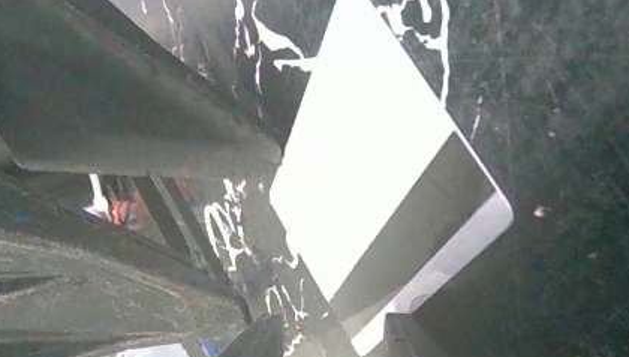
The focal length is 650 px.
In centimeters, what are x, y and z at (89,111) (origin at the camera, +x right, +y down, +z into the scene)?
(-5.6, -1.6, 16.6)

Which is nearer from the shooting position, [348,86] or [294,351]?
[348,86]

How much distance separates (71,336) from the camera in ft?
0.456

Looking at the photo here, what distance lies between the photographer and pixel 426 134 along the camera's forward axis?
118mm

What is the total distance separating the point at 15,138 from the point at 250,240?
8.1cm

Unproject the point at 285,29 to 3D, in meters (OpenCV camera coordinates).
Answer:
(-0.006, -0.033, 0.151)

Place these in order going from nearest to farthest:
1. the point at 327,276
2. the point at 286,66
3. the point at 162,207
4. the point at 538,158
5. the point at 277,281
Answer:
the point at 538,158
the point at 286,66
the point at 327,276
the point at 277,281
the point at 162,207

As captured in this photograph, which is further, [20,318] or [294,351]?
[294,351]

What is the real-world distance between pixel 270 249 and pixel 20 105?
0.083 meters

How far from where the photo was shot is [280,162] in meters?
0.173

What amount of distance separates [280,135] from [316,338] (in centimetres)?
6.7

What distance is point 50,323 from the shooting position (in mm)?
136

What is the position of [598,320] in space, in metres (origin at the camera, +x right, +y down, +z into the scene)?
(0.043, 0.021, 0.095)

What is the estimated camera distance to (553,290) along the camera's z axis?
0.101 meters

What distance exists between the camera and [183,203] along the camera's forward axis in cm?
31.4

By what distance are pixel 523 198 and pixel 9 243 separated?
87 millimetres

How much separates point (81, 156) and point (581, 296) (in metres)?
0.132

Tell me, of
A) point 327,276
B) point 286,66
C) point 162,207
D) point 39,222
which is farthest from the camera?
point 162,207

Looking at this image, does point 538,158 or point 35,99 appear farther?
point 35,99

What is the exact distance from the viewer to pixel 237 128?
0.545 ft

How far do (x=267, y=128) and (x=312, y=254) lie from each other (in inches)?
1.46

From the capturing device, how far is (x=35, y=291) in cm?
12.5

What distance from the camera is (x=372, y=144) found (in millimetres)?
134
